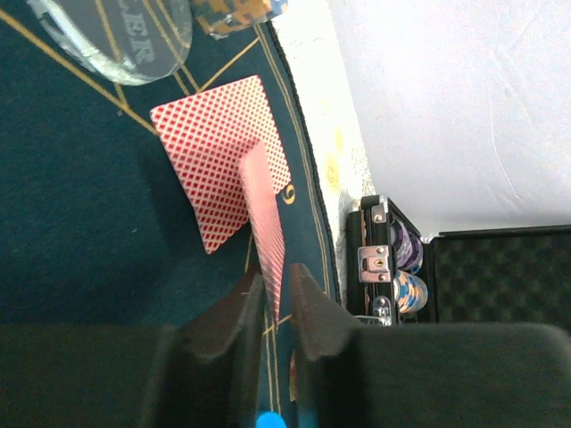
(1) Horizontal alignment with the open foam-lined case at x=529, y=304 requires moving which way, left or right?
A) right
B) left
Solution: A
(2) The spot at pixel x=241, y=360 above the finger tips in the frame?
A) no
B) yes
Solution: A
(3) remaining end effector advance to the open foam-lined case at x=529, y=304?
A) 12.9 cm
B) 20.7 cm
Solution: A
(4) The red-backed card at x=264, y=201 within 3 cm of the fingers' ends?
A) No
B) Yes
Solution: A
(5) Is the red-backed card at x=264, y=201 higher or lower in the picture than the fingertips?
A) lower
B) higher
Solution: B
